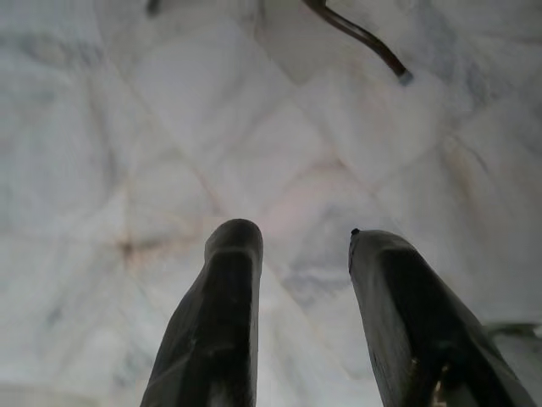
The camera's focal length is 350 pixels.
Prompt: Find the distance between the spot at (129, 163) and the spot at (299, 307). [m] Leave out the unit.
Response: 0.505

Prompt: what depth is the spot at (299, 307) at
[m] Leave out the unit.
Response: 0.670

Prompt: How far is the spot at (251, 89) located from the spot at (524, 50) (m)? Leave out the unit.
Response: 0.644

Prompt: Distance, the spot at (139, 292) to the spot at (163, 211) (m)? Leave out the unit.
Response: 0.180

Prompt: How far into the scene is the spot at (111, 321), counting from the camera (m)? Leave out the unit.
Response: 0.736

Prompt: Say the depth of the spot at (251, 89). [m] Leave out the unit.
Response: 0.801

